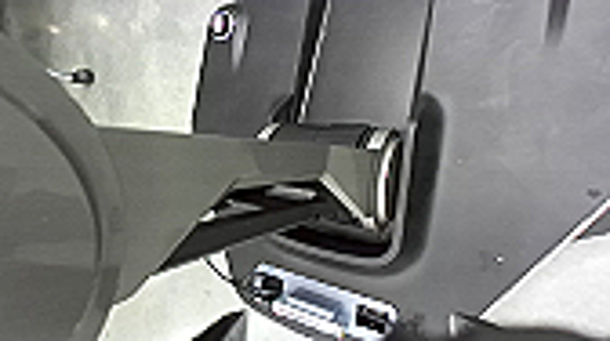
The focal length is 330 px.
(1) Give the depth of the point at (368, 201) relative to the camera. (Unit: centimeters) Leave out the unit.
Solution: 34.9
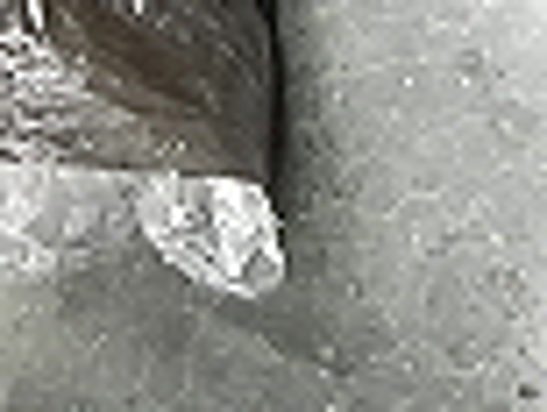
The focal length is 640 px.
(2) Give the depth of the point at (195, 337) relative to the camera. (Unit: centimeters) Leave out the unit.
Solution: 52.7
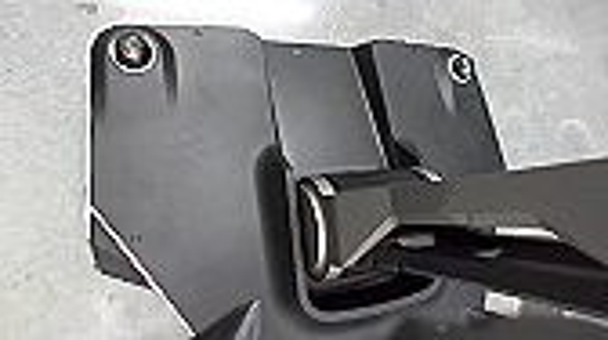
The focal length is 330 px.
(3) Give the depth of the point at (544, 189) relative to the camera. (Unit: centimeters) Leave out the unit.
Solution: 18.2
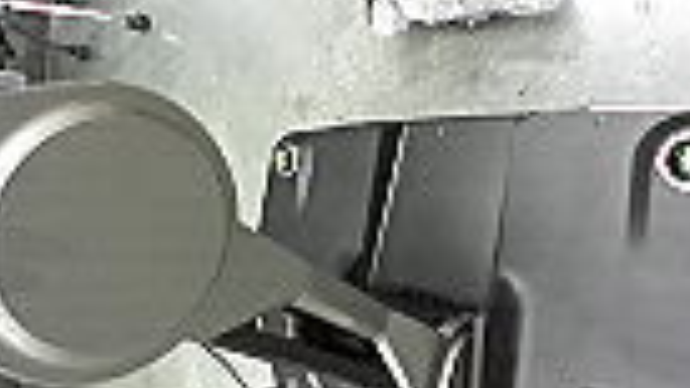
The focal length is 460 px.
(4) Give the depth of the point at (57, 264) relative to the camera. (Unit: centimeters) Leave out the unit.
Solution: 22.1
